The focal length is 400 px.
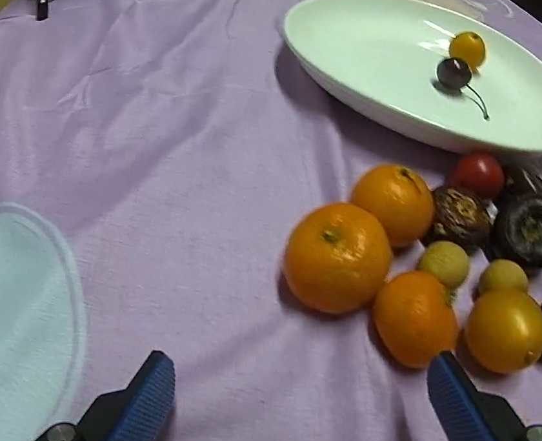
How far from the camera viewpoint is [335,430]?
0.126 metres

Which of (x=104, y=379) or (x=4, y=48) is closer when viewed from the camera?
(x=104, y=379)

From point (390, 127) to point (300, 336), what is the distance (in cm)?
14.0

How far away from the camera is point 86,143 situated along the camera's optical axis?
0.225 metres

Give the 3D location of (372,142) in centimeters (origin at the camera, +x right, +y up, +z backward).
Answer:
(6.3, 5.0, -24.0)

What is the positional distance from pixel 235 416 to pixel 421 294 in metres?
0.081

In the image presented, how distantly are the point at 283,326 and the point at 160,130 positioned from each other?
14.5 cm

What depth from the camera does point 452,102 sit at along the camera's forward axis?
27.6 cm

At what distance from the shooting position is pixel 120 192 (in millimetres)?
196

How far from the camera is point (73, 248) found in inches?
6.71

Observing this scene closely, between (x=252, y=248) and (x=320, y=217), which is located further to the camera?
(x=252, y=248)

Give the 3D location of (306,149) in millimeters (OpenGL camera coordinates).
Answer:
(20, 41, -228)

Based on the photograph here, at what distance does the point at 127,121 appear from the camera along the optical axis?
0.785 ft

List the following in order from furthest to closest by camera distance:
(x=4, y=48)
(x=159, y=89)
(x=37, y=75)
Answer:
(x=4, y=48) → (x=37, y=75) → (x=159, y=89)

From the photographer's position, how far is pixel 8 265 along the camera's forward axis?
16.4 cm

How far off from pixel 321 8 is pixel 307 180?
21.1cm

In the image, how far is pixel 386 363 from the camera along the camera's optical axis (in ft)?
0.474

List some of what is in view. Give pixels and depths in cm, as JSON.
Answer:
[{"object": "small yellow fruit", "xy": [468, 48], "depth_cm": 29.5}, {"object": "mandarin", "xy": [413, 317], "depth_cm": 13.4}, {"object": "white oval plate", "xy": [364, 33], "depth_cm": 33.8}]
